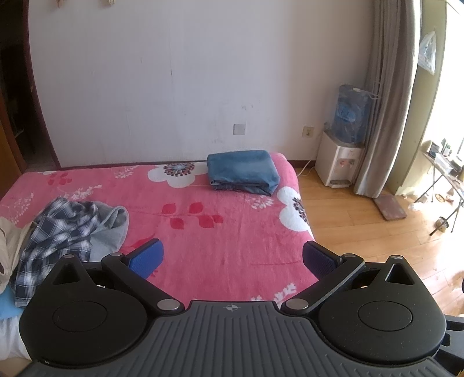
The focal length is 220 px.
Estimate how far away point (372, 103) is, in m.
1.089
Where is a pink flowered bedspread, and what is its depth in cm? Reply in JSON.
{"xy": [232, 246], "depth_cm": 48.7}
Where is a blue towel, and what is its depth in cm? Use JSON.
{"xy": [247, 170], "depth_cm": 67.0}
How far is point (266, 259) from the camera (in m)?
0.451
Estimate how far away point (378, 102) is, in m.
1.058
